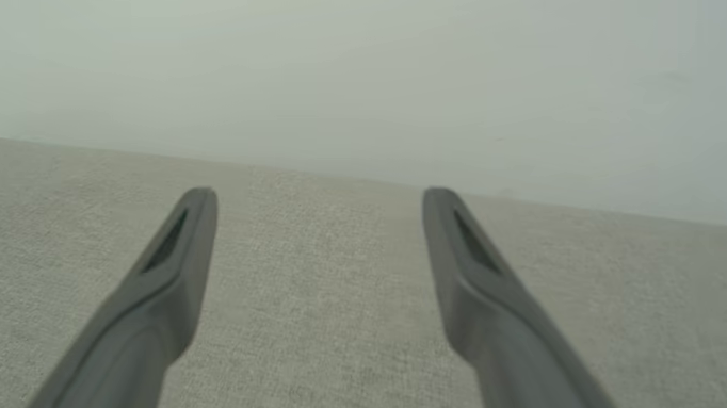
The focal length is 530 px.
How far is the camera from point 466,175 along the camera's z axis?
2.129ft

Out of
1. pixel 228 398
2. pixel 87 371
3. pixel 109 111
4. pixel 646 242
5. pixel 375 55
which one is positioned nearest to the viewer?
pixel 87 371

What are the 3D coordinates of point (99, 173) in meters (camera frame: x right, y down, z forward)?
(-0.241, -0.029, 0.455)

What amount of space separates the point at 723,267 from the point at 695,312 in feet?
0.240

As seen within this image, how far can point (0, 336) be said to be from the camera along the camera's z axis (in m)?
0.269

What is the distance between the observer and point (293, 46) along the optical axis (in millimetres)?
611

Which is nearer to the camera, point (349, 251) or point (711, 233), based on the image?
point (349, 251)

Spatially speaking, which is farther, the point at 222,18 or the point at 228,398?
the point at 222,18

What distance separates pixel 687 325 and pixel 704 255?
3.96 inches

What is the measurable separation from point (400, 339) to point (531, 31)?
403 mm

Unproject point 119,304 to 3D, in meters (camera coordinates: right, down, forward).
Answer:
(-0.037, 0.015, 0.077)

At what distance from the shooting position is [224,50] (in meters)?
0.630

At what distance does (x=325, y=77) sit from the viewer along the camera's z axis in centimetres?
62.2

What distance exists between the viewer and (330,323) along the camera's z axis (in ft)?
0.958

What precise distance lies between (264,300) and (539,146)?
424 millimetres

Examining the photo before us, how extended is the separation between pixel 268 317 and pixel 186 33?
1.544 feet

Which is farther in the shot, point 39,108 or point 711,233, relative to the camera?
point 39,108

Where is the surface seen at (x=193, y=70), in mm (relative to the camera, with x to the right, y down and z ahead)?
(-221, -175, 652)

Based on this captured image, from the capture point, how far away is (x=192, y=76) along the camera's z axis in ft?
2.151

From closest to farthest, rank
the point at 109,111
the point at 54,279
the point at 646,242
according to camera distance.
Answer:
the point at 54,279, the point at 646,242, the point at 109,111

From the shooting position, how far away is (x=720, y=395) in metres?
0.267

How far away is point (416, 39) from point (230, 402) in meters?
0.453

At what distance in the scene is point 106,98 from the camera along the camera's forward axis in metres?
0.699
